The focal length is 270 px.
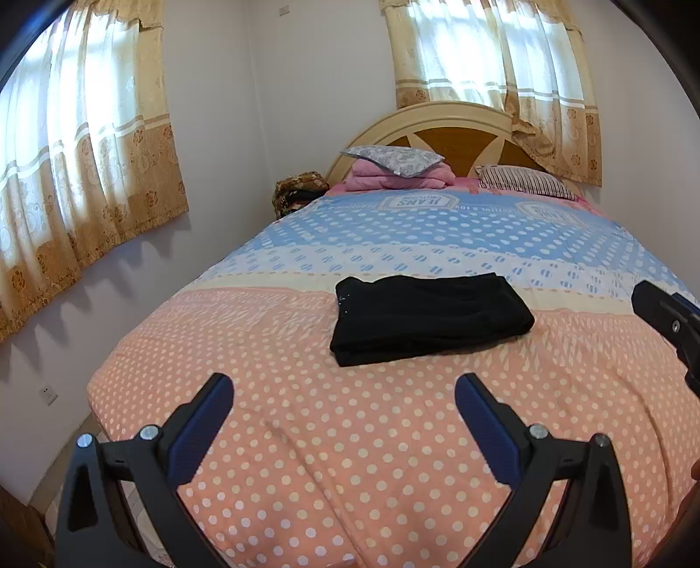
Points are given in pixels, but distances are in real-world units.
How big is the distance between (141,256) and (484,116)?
7.037ft

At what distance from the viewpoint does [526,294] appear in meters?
0.404

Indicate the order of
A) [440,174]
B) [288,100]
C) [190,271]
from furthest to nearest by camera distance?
1. [288,100]
2. [190,271]
3. [440,174]

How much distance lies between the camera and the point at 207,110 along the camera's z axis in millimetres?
1247

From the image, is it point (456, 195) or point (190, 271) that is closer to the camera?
point (456, 195)

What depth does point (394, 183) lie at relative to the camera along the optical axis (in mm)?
1249

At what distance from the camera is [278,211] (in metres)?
1.686

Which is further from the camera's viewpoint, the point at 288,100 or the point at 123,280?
the point at 288,100

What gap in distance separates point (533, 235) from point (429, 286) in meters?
0.504

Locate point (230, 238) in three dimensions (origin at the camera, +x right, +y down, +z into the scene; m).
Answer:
(-0.747, -0.403, 1.653)

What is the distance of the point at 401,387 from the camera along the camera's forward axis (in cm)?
29.5

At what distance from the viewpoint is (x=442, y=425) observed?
24.1 centimetres

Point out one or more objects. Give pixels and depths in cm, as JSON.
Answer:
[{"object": "orange polka-dot bedspread", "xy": [350, 472], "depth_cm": 21.3}]

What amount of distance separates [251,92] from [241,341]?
2.132 metres

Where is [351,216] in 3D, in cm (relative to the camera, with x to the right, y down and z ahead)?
(3.4, -29.8, 93.1)

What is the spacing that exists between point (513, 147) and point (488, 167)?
0.275 m

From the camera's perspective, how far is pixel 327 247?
694mm

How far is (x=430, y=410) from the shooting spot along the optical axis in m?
0.259
